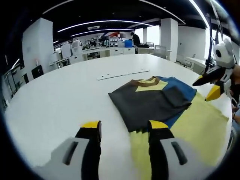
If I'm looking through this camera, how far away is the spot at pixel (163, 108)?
around 19.3 cm
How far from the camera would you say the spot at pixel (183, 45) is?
around 318.9 cm
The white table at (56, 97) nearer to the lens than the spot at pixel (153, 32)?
yes
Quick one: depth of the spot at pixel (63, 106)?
around 20.7 cm
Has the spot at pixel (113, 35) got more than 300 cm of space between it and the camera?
yes
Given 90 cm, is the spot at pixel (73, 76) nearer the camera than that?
yes
